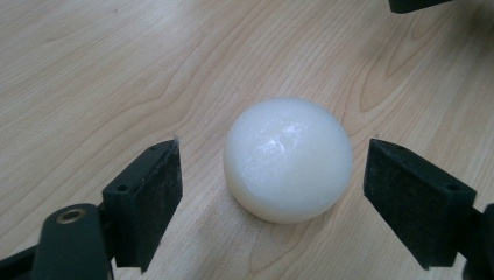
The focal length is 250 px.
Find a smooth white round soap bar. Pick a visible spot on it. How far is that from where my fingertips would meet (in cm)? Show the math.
Where the fingertips would meet: at (268, 156), depth ≈ 11.4 cm
Smooth white round soap bar: at (288, 159), depth ≈ 11.8 cm
Forward = object depth − fingertip depth = 11.8 − 11.4 = 0.4 cm
Right of the fingertips ≈ 1.0 cm
Down from the fingertips ≈ 0.1 cm
Straight-line distance = √(forward² + right² + down²) = √(0.4² + 1.0² + 0.1²) = 1.1 cm
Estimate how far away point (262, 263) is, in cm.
13.3
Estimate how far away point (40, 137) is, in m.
0.164
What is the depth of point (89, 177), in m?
0.152
